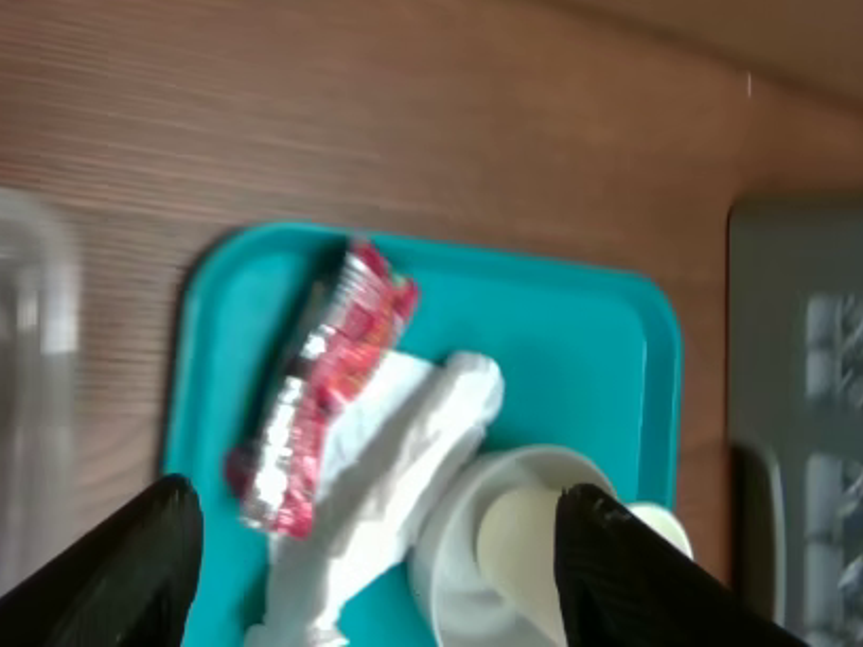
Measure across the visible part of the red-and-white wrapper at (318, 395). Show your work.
Real size: about 12.9 cm
Edge pixels: (257, 526), (383, 259)
Size in pixels = sqrt((383 - 257)^2 + (526 - 259)^2) = 295 px
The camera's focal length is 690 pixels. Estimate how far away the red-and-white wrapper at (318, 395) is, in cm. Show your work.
Distance = focal length * real size / size in pixels = 690 * 12.9 / 295 = 30.2 cm
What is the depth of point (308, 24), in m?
0.34
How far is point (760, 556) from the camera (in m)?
0.44
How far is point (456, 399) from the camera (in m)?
0.34
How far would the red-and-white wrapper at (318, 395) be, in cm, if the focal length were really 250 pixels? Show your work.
Distance = focal length * real size / size in pixels = 250 * 12.9 / 295 = 10.9 cm
